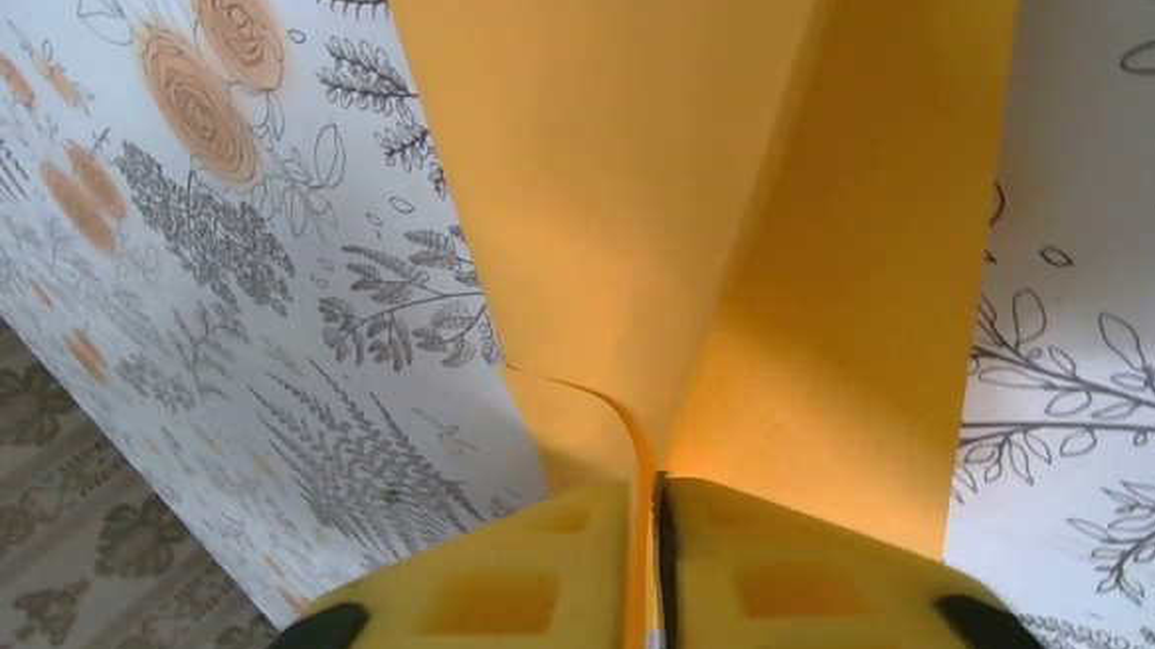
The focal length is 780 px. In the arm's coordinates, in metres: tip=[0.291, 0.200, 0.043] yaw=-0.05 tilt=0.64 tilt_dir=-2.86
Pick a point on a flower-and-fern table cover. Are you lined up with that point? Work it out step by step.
Flower-and-fern table cover: at (240, 276)
Where the gripper would land if it went straight down: (767, 352)
Error right in the picture ≈ -0.166 m
Error up in the picture ≈ -0.062 m, after correcting for the viewing angle (in raw pixels, the point is above the landing spot)
Picture right, in the arm's axes = (cos(yaw), sin(yaw)) = (cos(-0.05), sin(-0.05)) = (0.999, -0.050)
Picture up, in the arm's axes = (-sin(yaw), cos(yaw)) = (0.050, 0.999)
Move = error right × picture right + error up × picture up = -0.166 × (0.999, -0.050) + (-0.062) × (0.050, 0.999) = (-0.169, -0.054) m
Goal = tip + move = (0.291, 0.200) + (-0.169, -0.054) = (0.122, 0.146) m
Distance to move = √((-0.169)² + (-0.054)²) = 0.177 m
Lined up (within 0.02 m)? 0.177 ≥ 0.02, so no
